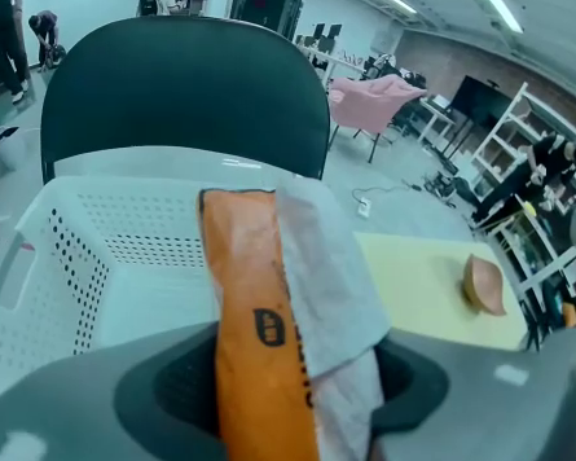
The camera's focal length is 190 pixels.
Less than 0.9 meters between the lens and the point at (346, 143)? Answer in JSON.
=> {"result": false}
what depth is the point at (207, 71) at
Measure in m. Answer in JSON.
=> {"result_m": 0.19}
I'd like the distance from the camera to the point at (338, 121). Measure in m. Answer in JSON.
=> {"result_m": 1.60}
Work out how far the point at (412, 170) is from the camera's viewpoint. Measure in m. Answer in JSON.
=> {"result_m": 2.16}
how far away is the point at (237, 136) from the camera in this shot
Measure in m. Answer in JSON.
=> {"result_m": 0.25}
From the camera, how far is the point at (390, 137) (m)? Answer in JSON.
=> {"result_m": 2.72}
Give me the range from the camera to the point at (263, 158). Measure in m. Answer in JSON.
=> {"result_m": 0.27}
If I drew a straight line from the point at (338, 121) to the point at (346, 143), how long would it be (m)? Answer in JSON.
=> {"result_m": 0.43}
